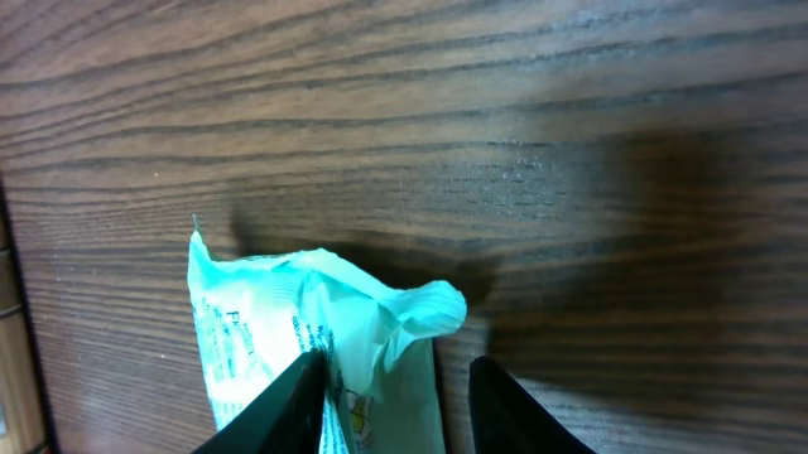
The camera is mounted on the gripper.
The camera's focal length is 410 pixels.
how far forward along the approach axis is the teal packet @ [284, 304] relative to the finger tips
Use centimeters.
1.3 centimeters.

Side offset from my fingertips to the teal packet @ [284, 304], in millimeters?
29 millimeters left.

